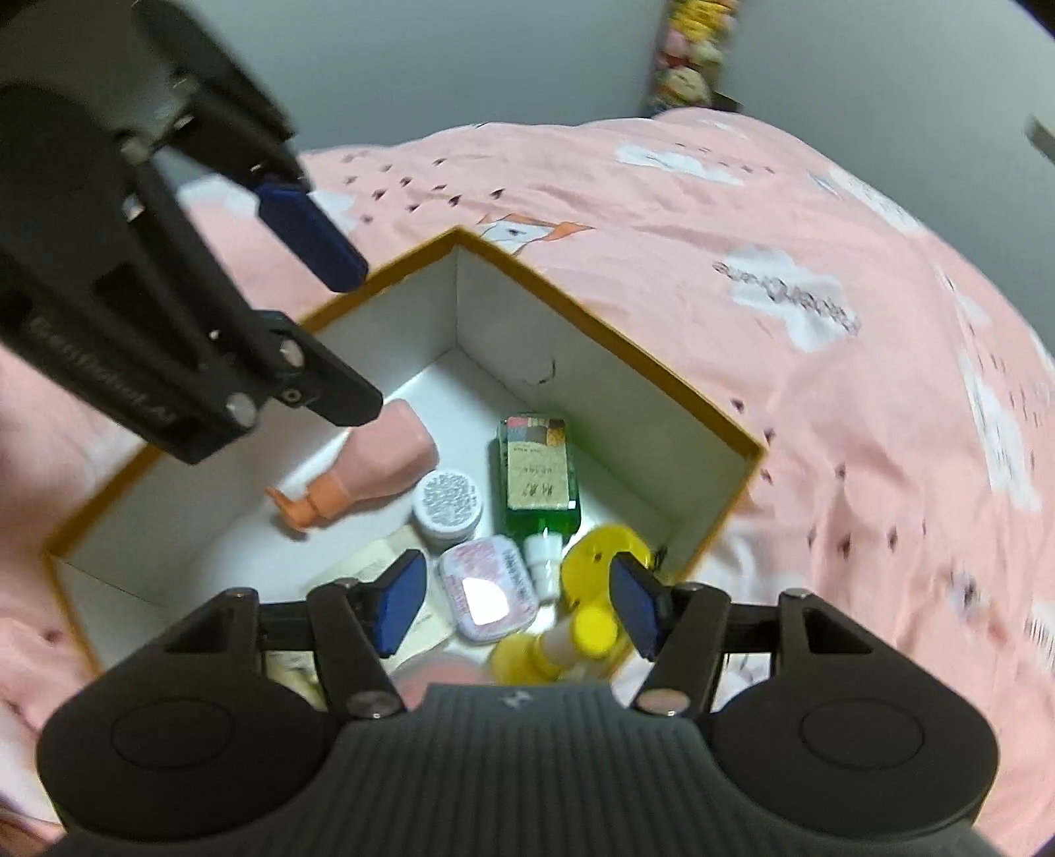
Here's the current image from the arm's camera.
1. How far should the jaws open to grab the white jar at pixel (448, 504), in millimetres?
41 mm
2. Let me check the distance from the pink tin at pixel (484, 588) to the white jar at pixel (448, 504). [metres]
0.052 m
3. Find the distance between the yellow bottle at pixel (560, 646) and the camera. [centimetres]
21.2 cm
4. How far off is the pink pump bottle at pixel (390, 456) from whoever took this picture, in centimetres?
27.7 cm
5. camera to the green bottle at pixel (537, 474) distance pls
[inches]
11.7 in
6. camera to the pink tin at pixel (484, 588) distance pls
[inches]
10.8 in
